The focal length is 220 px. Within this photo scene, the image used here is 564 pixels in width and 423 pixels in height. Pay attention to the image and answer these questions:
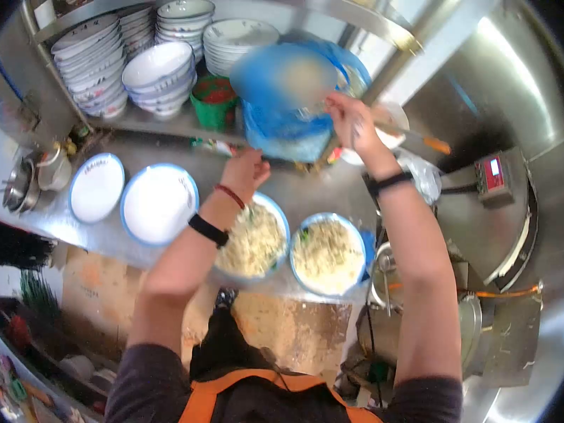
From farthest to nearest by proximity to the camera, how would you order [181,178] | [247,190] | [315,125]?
[181,178], [315,125], [247,190]

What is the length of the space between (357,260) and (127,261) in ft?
2.206

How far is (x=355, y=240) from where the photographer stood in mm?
633

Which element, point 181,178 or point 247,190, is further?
point 181,178

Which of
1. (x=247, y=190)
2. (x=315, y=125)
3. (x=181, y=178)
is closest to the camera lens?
(x=247, y=190)

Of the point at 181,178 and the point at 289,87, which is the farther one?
the point at 181,178

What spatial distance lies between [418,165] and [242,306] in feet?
4.303

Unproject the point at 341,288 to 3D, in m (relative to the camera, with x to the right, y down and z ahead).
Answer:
(0.176, 0.222, 0.589)

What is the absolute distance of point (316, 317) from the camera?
133.1 centimetres

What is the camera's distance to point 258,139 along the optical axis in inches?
20.08

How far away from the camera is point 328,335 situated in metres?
1.324

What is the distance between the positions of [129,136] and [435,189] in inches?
53.89

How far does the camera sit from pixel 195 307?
1.175 meters

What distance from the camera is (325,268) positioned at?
1.912 feet

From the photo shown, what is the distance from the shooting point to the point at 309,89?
17.62 inches

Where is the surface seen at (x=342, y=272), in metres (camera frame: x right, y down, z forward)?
(0.175, 0.173, 0.590)

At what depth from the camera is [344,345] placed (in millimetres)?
1321

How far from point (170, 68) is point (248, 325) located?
4.497ft

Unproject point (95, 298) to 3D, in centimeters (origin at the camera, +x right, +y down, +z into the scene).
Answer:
(-127.3, 58.1, 97.8)

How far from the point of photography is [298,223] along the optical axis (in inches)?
26.40

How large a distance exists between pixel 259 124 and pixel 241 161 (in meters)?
0.166

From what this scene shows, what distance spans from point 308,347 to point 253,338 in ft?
1.315

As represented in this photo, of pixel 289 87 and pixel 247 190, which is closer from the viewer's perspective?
pixel 247 190
